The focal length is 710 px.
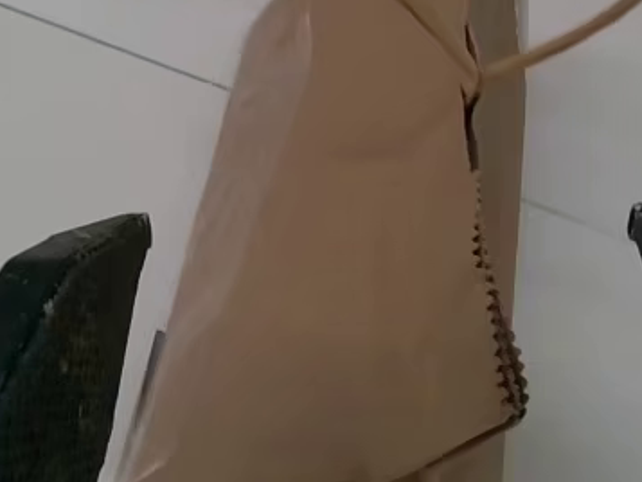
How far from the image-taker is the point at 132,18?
29.8 centimetres

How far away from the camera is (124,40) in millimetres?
292

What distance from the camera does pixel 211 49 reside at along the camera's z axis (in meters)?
0.30

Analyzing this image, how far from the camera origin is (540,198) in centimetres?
28.0

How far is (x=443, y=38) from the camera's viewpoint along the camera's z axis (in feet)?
0.43

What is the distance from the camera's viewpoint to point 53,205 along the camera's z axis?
250mm

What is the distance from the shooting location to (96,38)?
290mm

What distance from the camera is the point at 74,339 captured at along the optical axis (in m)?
0.08
